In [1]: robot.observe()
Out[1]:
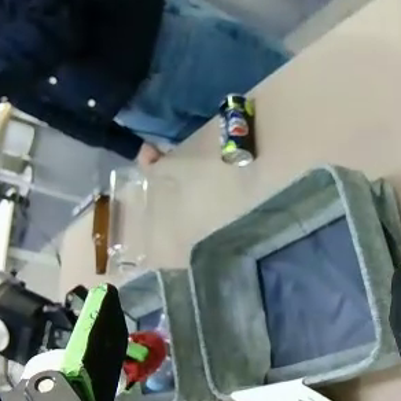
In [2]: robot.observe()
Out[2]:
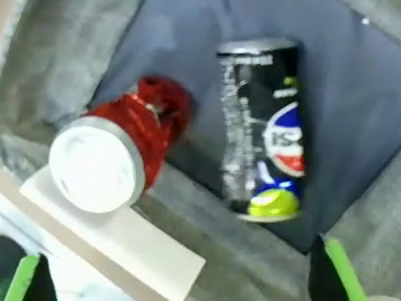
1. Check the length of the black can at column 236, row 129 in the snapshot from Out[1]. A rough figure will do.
around 12cm
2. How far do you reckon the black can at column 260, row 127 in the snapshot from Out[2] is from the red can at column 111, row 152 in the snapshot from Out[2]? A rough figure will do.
around 10cm
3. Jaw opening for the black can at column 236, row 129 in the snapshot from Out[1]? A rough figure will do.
around 5cm
